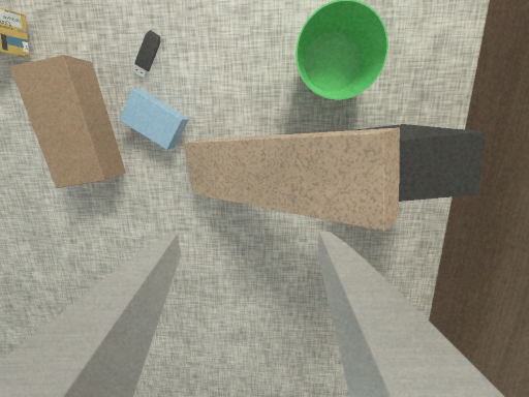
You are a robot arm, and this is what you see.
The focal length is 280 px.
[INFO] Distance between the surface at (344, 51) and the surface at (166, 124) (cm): 21.2 centimeters
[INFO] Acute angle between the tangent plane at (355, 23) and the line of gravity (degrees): 11 deg
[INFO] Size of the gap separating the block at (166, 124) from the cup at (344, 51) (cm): 14.0 centimeters
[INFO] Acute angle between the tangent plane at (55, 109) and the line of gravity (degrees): 90 deg
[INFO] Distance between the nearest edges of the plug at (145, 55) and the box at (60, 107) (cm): 4.9 centimeters
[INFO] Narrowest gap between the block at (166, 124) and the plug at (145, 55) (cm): 1.4 centimeters
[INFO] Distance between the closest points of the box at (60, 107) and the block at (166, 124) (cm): 2.5 centimeters
